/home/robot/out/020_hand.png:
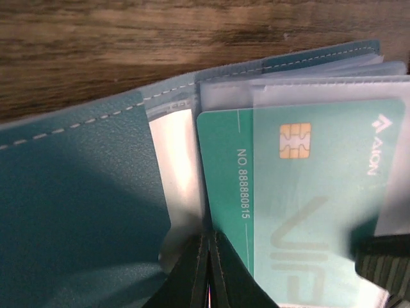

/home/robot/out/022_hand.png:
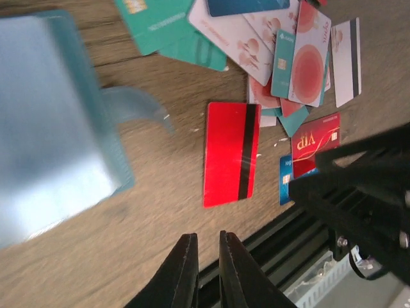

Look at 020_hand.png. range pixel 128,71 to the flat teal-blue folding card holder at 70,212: 3.7 cm
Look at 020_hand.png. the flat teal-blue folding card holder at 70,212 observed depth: 5.9 cm
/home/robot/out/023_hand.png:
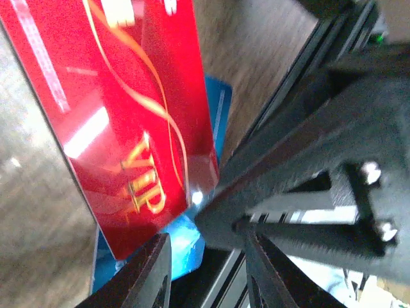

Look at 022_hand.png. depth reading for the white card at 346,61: 27.7 cm
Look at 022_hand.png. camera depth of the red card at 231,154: 20.9 cm
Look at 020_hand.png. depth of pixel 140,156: 6.5 cm
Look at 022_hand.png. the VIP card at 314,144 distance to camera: 27.3 cm
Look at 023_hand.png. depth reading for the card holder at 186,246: 11.0 cm
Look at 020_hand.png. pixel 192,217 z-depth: 8.4 cm
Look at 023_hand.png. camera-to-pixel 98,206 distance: 7.5 cm
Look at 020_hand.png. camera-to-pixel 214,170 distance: 7.8 cm
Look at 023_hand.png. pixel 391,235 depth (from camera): 7.7 cm
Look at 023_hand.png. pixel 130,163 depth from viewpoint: 8.0 cm
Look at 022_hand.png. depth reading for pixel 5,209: 11.8 cm
